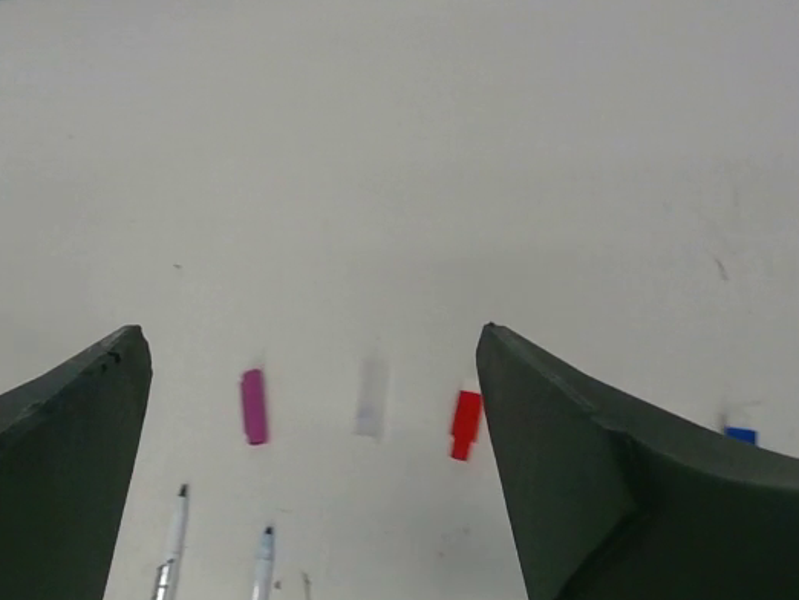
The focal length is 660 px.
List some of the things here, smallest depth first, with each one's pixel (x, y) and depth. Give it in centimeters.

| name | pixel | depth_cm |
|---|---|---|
| red object | [469, 409] | 33.6 |
| clear plastic object | [374, 372] | 37.0 |
| purple object | [253, 398] | 37.8 |

